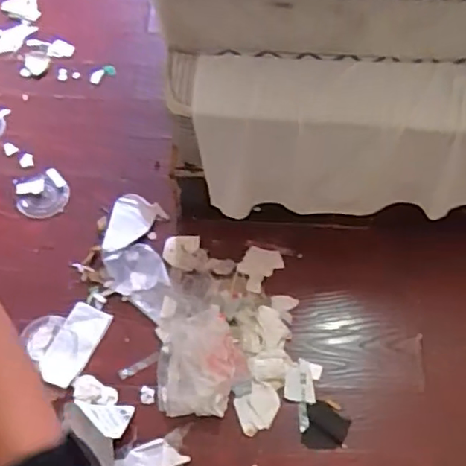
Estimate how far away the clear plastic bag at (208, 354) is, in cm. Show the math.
Endpoints: (200, 273), (204, 416)
Actual span ≈ 34.6 cm
Span in pixels = sqrt((204 - 200)^2 + (416 - 273)^2) = 143 px
Focal length ≈ 570 px
Depth = focal length * actual span / span in pixels = 570 * 34.6 / 143 = 137.9 cm
